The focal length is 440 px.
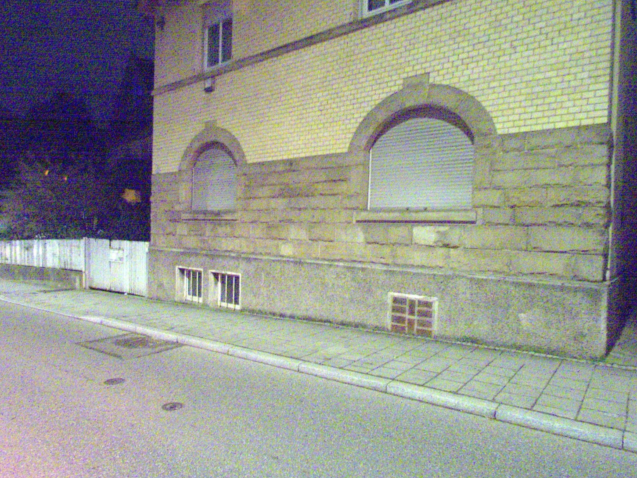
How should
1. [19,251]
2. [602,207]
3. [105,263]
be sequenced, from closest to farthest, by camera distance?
[602,207]
[105,263]
[19,251]

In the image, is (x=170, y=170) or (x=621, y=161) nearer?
(x=621, y=161)

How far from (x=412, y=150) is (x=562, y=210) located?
2.21m

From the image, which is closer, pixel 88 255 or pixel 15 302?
pixel 15 302

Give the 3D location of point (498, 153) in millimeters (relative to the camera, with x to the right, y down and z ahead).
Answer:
(2297, -1065, 5883)

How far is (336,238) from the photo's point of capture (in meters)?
7.39

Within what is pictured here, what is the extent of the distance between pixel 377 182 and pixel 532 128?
7.58ft

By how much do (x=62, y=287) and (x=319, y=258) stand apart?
10.1 m

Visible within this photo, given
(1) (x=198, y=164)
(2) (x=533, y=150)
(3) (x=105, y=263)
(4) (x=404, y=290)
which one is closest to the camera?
(2) (x=533, y=150)

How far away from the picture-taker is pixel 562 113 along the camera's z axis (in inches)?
216

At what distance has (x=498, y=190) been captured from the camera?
19.4 ft

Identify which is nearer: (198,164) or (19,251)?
(198,164)

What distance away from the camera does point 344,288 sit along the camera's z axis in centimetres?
719

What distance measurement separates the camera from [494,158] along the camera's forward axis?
5.94 metres

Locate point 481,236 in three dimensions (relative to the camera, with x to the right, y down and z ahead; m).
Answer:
(2.14, -0.04, 6.02)

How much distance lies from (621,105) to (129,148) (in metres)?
37.4

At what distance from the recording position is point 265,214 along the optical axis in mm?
8289

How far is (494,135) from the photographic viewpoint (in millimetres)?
5887

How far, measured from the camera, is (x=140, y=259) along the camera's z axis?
36.2ft

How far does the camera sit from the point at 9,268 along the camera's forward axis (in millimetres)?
16232

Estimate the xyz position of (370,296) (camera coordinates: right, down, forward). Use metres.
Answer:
(0.80, 0.88, 6.94)

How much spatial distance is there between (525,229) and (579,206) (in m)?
0.61

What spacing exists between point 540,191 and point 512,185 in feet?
1.14
